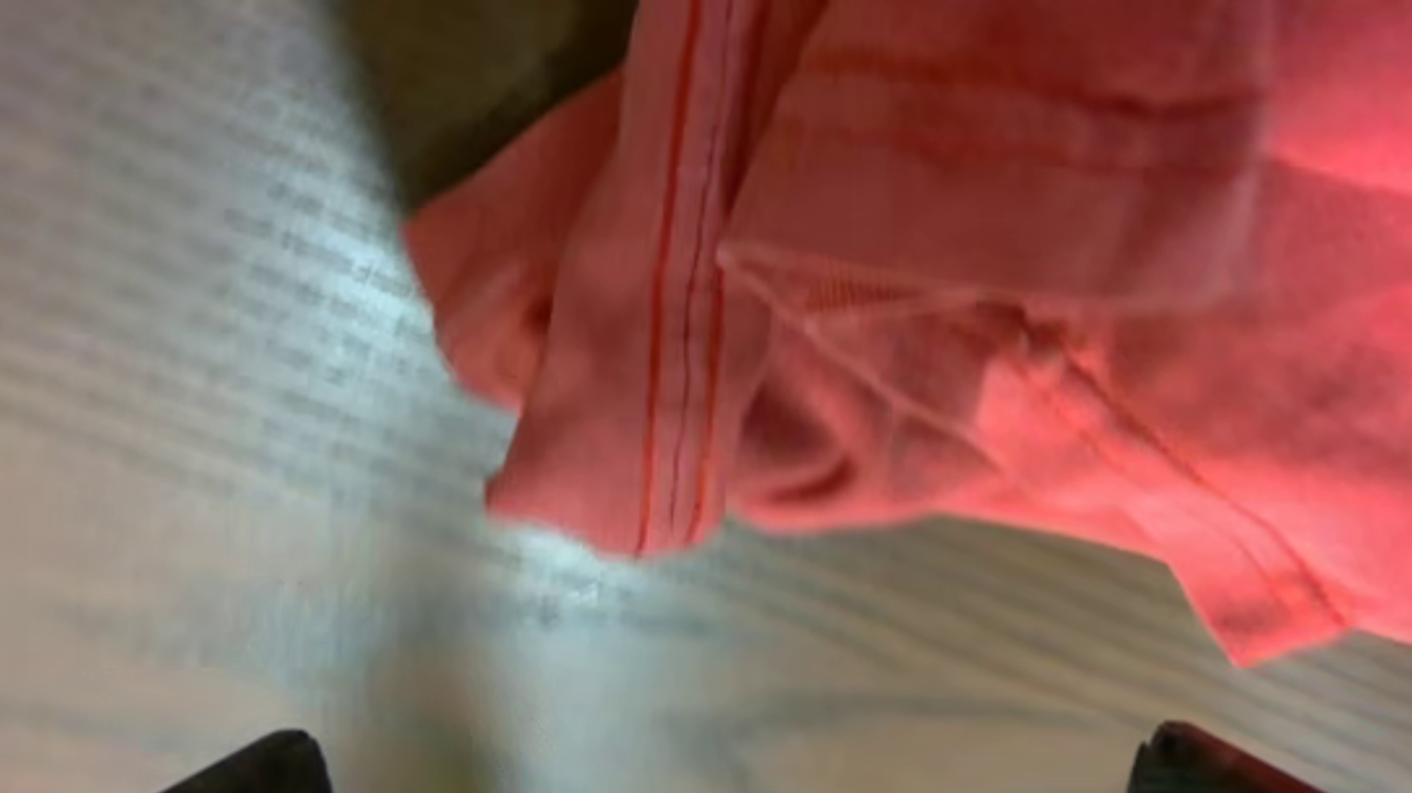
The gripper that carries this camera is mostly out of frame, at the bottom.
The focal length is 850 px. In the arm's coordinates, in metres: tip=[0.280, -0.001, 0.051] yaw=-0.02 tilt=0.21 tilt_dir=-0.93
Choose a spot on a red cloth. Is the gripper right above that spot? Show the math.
Red cloth: at (1147, 363)
Spot straight below the gripper: (680, 451)
Offset right in the image ≈ 0.063 m
Offset up in the image ≈ 0.027 m
Image right, in the arm's axes = (cos(yaw), sin(yaw)) = (cos(-0.02), sin(-0.02)) = (1.000, -0.020)
Image up, in the arm's axes = (-sin(yaw), cos(yaw)) = (0.020, 1.000)
Move = offset right × image right + offset up × image up = 0.063 × (1.000, -0.020) + 0.027 × (0.020, 1.000) = (0.064, 0.026) m
Target = tip + move = (0.280, -0.001) + (0.064, 0.026) = (0.344, 0.025) m
Distance to move = √(0.064² + 0.026²) = 0.069 m
Lined up (within 0.02 m)? 0.069 ≥ 0.02, so no
